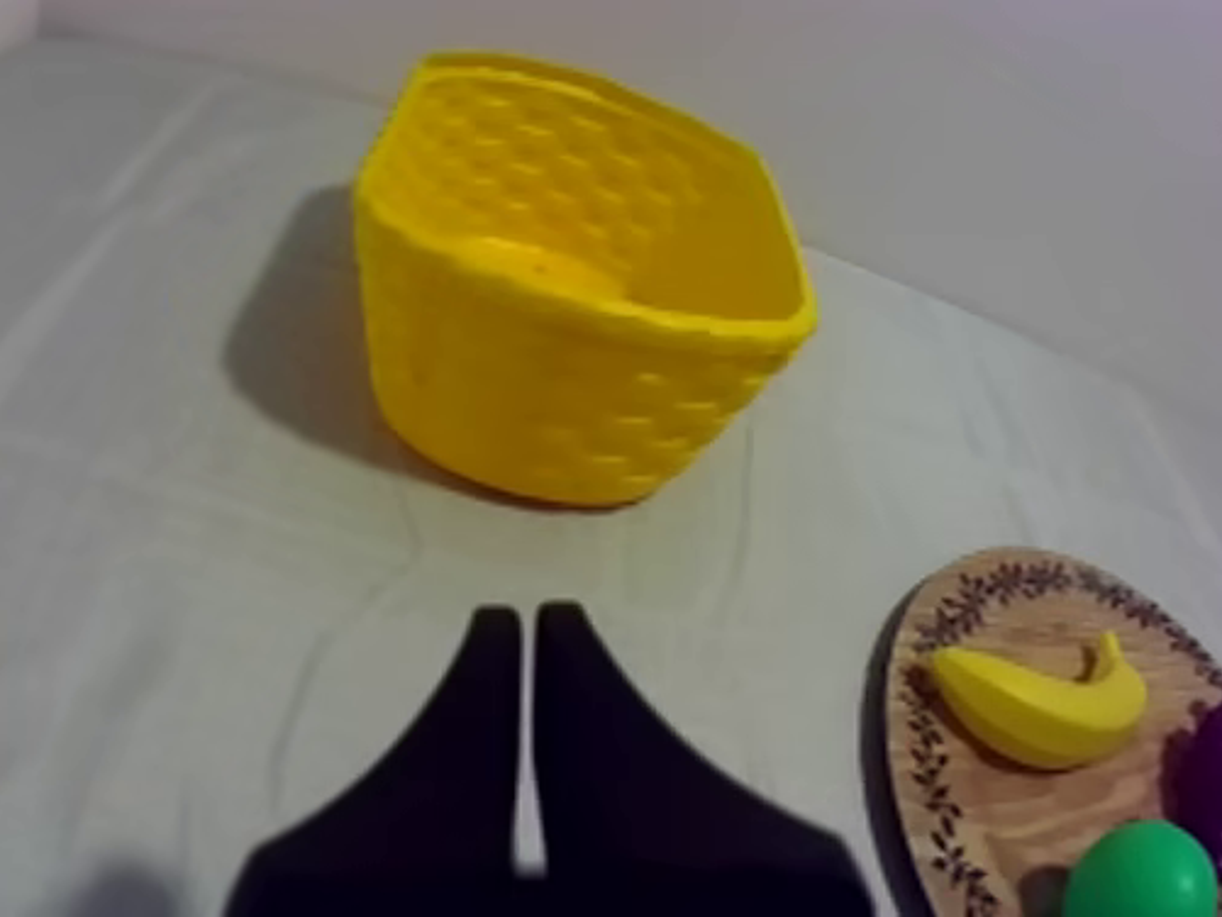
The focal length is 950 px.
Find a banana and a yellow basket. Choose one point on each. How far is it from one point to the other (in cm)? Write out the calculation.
Banana: at (1032, 701), depth ~ 34.8 cm
Yellow basket: at (550, 403), depth ~ 35.5 cm
Gap across the image ~ 24.1 cm
Depth gap = 35.5 - 34.8 = 0.7 cm
Distance = sqrt(gap across the image**2 + depth gap**2) = sqrt(24.1**2 + 0.7**2) = 24.1 cm
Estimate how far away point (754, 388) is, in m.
0.37
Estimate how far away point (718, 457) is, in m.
0.48
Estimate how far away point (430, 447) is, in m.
0.40
